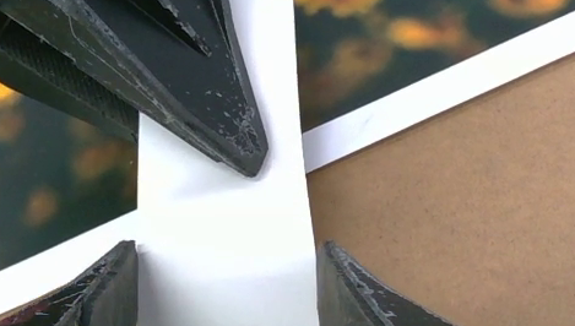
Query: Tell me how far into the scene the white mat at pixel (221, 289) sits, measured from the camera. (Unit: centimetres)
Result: approximately 14.7 centimetres
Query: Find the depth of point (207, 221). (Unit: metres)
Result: approximately 0.153 metres
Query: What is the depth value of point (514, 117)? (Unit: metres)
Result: approximately 0.209 metres
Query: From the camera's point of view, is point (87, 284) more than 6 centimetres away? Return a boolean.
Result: true
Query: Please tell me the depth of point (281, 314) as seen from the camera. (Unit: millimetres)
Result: approximately 146 millimetres
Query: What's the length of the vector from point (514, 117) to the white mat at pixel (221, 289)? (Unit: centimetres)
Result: approximately 13.3 centimetres
